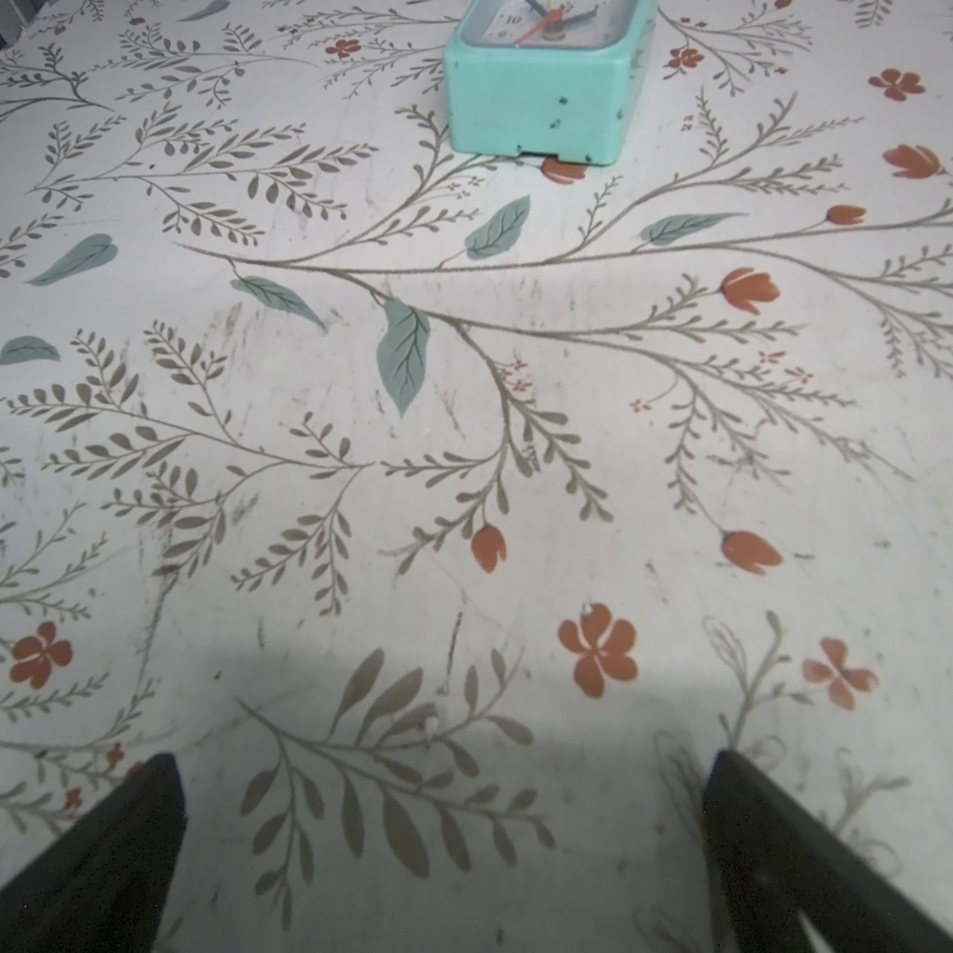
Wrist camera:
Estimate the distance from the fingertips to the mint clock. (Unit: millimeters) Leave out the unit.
180
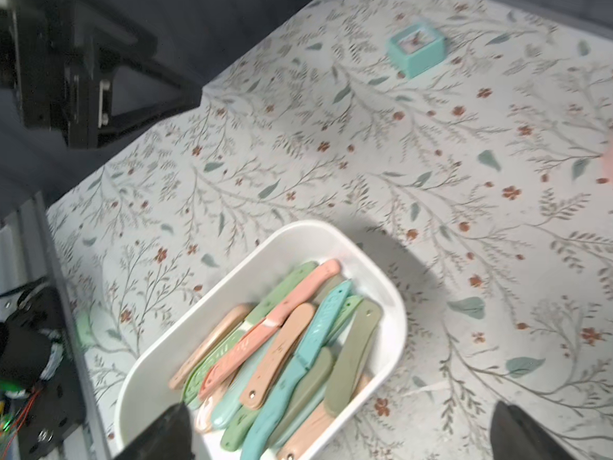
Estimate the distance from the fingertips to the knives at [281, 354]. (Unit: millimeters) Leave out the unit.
242
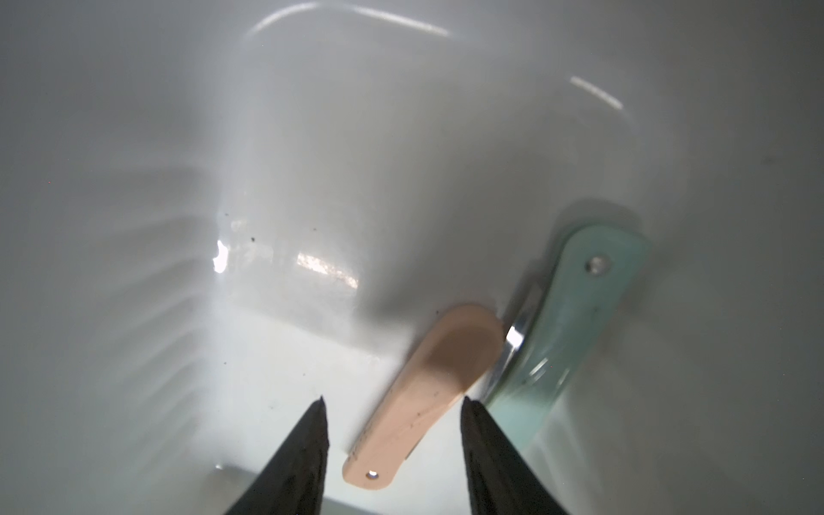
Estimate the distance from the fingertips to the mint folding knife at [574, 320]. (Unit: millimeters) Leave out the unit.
62
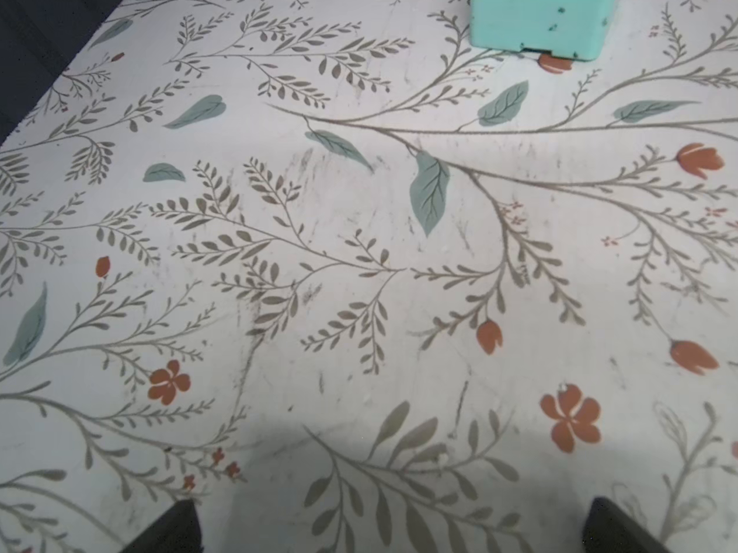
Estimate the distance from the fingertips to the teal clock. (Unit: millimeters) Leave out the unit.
189
